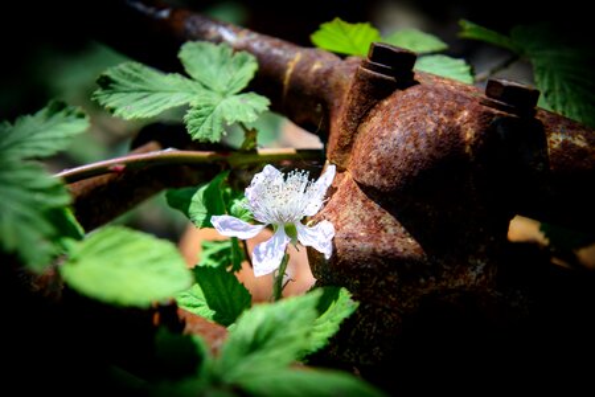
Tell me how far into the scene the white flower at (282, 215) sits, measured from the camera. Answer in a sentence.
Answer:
Seen from the camera, the white flower at (282, 215) lies at a depth of 20.3 cm.
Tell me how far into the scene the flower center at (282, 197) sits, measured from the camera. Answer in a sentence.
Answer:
Seen from the camera, the flower center at (282, 197) lies at a depth of 20.5 cm.
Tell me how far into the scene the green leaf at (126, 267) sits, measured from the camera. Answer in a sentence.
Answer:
Seen from the camera, the green leaf at (126, 267) lies at a depth of 15.8 cm.
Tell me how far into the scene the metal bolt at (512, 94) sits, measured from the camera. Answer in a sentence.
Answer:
Seen from the camera, the metal bolt at (512, 94) lies at a depth of 18.7 cm.
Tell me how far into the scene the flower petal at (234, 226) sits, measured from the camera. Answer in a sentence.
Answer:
Seen from the camera, the flower petal at (234, 226) lies at a depth of 20.4 cm.
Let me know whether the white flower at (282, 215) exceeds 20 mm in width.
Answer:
Yes.
